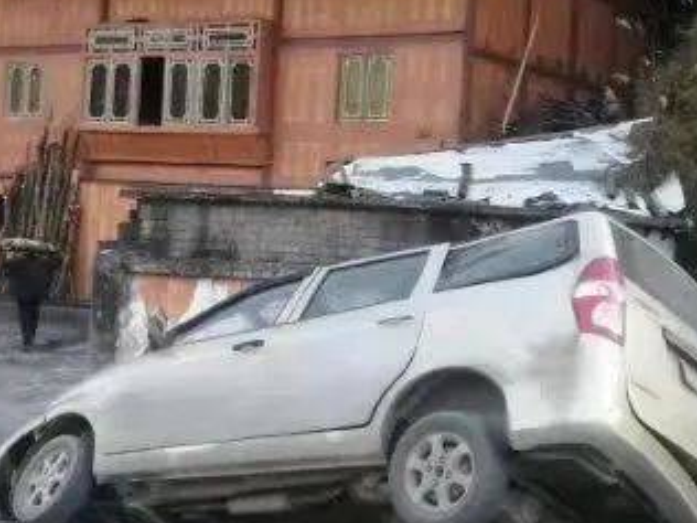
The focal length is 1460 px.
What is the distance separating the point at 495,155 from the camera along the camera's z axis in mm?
14530

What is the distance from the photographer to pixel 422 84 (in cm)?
1865

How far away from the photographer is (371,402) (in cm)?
668

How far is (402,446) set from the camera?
257 inches

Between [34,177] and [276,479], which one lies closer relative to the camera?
[276,479]

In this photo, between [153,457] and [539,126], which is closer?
[153,457]

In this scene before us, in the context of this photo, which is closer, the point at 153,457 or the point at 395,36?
the point at 153,457

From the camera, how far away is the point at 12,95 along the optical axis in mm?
21892

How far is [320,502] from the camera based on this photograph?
7100 millimetres

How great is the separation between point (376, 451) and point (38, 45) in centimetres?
1620

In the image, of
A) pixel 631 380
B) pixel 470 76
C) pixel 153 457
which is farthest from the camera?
pixel 470 76

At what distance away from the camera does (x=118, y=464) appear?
25.2 feet

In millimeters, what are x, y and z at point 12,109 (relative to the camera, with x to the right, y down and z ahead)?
(-5104, -2307, 21869)

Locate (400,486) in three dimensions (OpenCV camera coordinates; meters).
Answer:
(0.22, 0.98, 6.46)

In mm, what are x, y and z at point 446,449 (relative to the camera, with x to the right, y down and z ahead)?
(421, 810, 6406)

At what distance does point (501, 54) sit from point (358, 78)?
75.7 inches

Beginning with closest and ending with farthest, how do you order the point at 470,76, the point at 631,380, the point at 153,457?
1. the point at 631,380
2. the point at 153,457
3. the point at 470,76

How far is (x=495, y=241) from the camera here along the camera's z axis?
269 inches

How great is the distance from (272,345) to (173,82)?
1364 centimetres

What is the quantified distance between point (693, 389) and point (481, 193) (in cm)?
762

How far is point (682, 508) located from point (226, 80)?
14.3 metres

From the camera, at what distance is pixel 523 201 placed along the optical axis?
42.8ft

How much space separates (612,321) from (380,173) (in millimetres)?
8634
